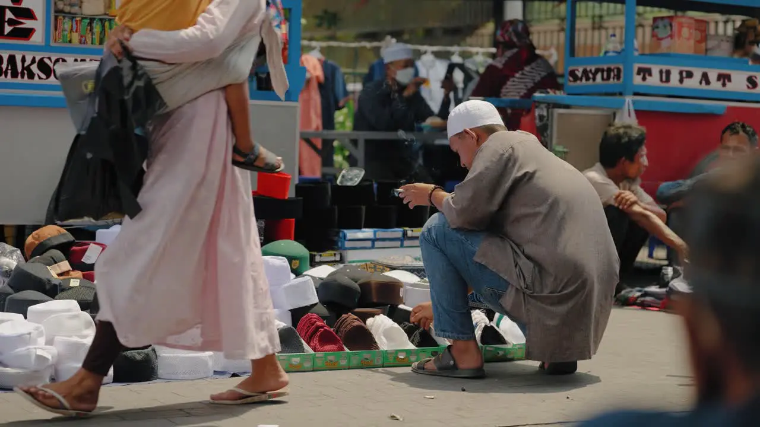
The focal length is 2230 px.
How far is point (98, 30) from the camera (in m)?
15.187
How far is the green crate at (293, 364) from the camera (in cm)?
942.2
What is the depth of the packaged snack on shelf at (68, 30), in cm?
1496.1
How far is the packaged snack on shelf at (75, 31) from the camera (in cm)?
1503.9
